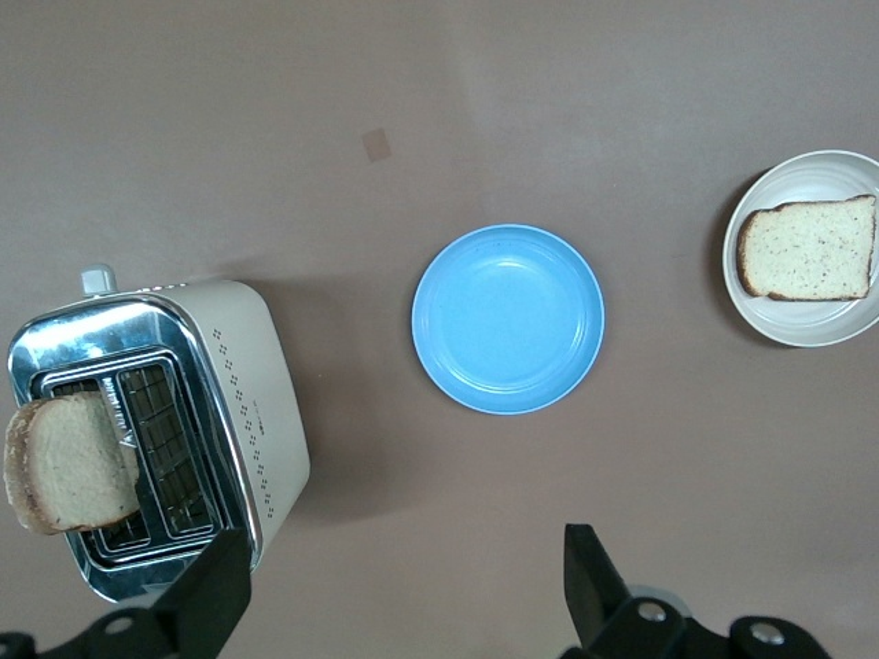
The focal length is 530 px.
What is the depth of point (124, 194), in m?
0.554
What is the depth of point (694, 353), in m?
0.581
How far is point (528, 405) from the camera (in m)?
0.573
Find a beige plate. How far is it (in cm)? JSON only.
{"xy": [824, 324], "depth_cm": 56.3}
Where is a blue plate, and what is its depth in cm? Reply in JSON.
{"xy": [508, 320], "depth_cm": 56.5}
